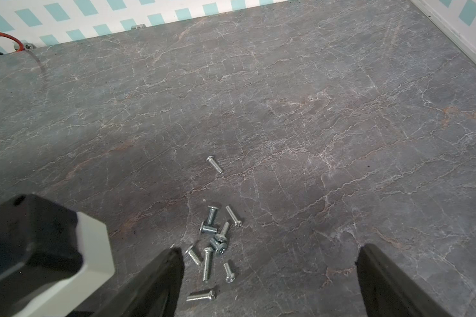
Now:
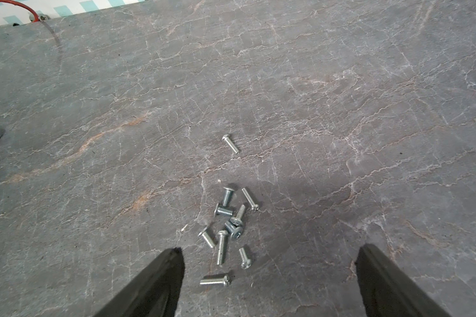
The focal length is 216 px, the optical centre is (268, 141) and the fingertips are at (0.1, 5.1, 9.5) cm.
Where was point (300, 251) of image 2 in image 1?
[280, 262]
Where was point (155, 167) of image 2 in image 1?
[142, 190]
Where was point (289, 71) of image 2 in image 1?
[269, 94]
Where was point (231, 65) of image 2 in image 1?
[214, 90]
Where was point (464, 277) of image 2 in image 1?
[424, 275]
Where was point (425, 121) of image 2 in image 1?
[388, 136]
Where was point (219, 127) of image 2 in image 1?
[203, 149]
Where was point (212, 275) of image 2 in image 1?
[198, 291]
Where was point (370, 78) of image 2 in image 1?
[340, 99]
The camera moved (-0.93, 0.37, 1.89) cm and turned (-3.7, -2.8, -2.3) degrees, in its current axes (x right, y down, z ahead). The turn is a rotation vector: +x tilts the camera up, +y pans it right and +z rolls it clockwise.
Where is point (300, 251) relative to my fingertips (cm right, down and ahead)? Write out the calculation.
Match in image 1: (280, 262)
Lens distortion: small
With the camera's turn undone = (280, 262) rotated by (3.7, 2.8, 2.3) degrees = (286, 245)
Disparity in x = 286 - 300 = -14 px
Pixels from centre = 286 - 268 = 18 px
Depth = (focal length * move right - pixels from centre * move ahead) / disparity = (216 * (-0.93) - 18 * 1.89) / (-14) = (-200.88 - 34.02) / (-14) = -234.9 / (-14) = 16.8 cm
Right of the camera ≈ 2.5 cm
Down from the camera ≈ 8.0 cm
From the fingertips = (right, down, depth) - fingertips = (2.5, 8.0, 16.8) - (0.1, 5.1, 9.5) = (2.4, 2.9, 7.3) cm
Between the fingers? no
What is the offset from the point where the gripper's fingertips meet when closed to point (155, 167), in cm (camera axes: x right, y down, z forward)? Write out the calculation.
Match in image 1: (142, 190)
Lens distortion: small
With the camera's turn undone = (142, 190) rotated by (3.7, 2.8, 2.3) degrees = (156, 170)
Disparity in y = 170 - 167 = 3 px, too small to triangulate
Depth ≈ 22.5 cm
Right of the camera ≈ -11.8 cm
Down from the camera ≈ 2.5 cm
From the fingertips = (right, down, depth) - fingertips = (-11.8, 2.5, 22.5) - (0.1, 5.1, 9.5) = (-11.9, -2.6, 13.0) cm
Between the fingers? no
